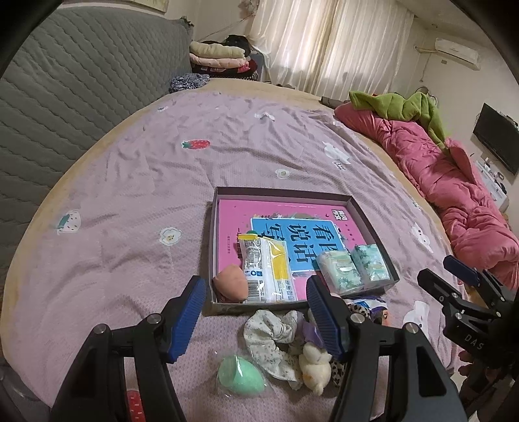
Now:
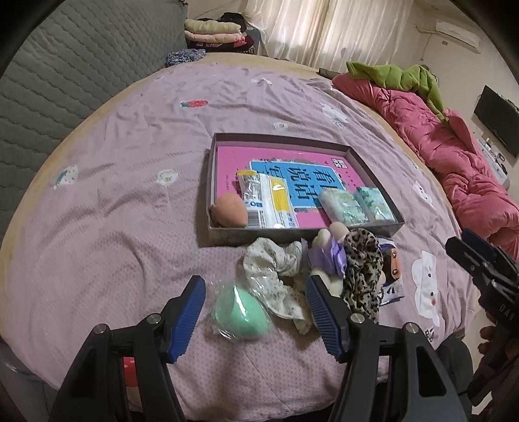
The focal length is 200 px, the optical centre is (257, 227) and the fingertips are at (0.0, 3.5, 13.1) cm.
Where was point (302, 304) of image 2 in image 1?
[295, 367]
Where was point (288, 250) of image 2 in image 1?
[285, 319]
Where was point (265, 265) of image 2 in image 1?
[263, 335]
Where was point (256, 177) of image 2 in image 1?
[257, 242]
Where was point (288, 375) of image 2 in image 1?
out of view
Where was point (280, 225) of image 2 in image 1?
[278, 294]
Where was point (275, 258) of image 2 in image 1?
[273, 330]
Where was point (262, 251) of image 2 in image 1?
[261, 322]
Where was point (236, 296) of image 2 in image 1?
[237, 364]
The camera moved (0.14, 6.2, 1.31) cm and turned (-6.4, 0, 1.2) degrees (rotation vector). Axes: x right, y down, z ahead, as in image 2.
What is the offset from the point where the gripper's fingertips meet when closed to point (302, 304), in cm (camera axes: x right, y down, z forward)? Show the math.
Same point in image 1: (295, 367)
Lens distortion: too large to triangulate
Depth by eye ~ 19.1 cm
Right of the camera ~ 4.6 cm
Down from the camera ~ 7.9 cm
From the fingertips = (right, down, depth) - fingertips = (4.6, 7.9, 19.1) - (0.0, 3.5, 13.1) = (4.6, 4.4, 6.0) cm
Would the fingertips close on that exact spot? no
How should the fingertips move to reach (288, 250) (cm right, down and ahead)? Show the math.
Same point in image 1: (285, 319)
Lens distortion: too large to triangulate
Depth by eye ~ 22.7 cm
Right of the camera = (x - centre x) * depth / focal length = (288 - 257) * 22.7 / 200 = 3.5 cm
Down from the camera = (y - centre y) * depth / focal length = (250 - 227) * 22.7 / 200 = 2.6 cm
From the fingertips = (right, down, depth) - fingertips = (3.5, 2.6, 22.7) - (0.0, 3.5, 13.1) = (3.5, -0.9, 9.6) cm
Would the fingertips close on that exact spot? no
